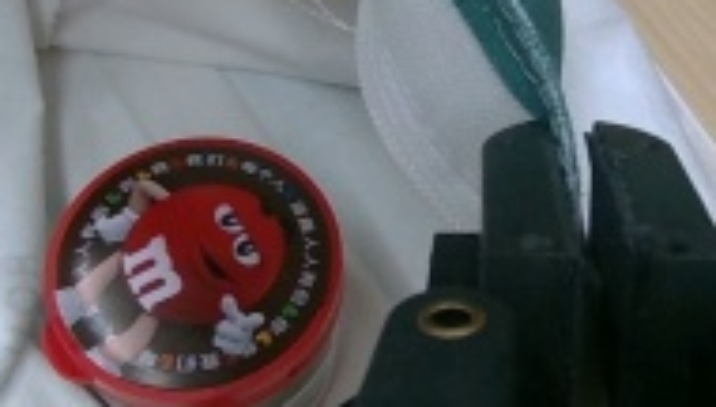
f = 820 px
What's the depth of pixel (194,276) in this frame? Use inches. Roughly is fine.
7 inches
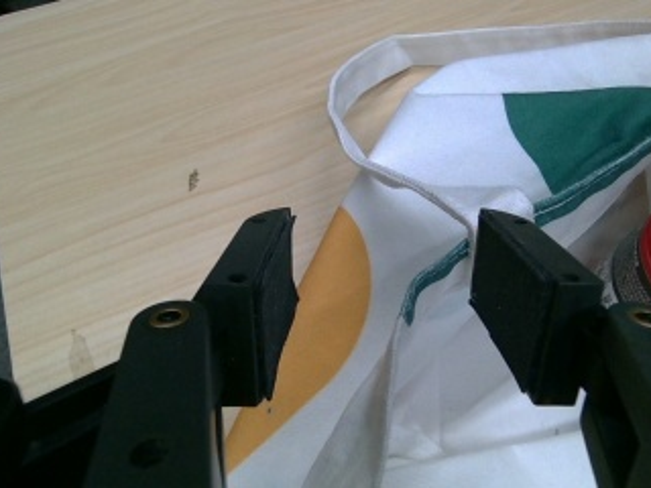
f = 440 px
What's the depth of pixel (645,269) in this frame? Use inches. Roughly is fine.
6 inches
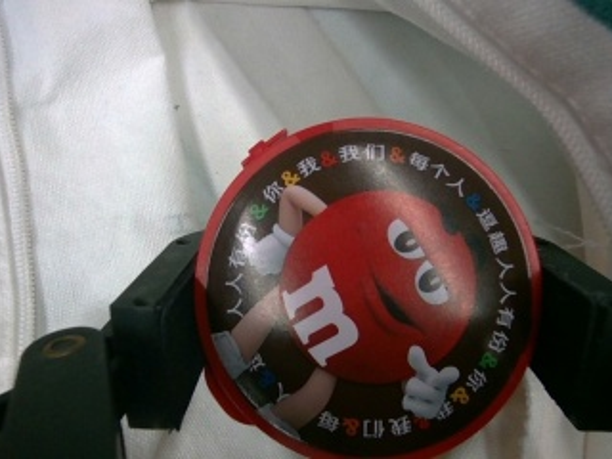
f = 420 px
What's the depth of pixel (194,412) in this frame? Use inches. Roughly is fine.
5 inches
